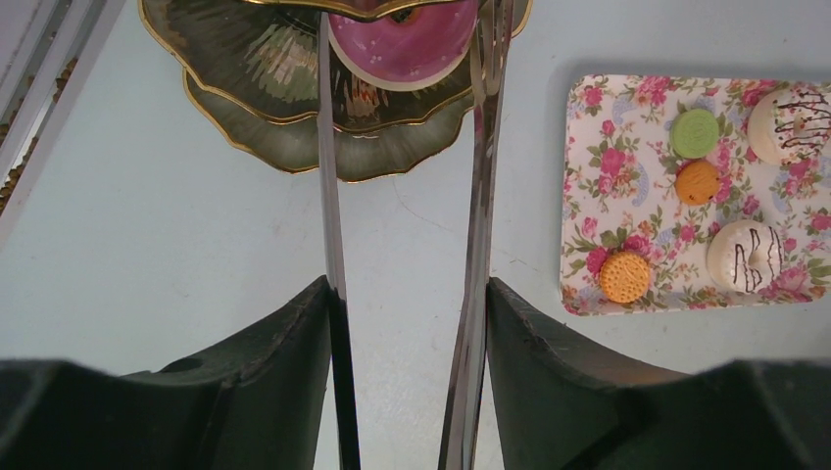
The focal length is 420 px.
Q1. Pushing the white chocolate-striped donut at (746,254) rightward: does that bring it nearer the image centre?
A1. no

Q2. Turning the photo upside down by flipping it top to bottom, on which side would the white chocolate-striped donut appear, left or right?
A2. right

Q3. If a curtain were drawn across the photo starting from the right edge, would the orange biscuit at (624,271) be hidden before the centre is?
A3. yes

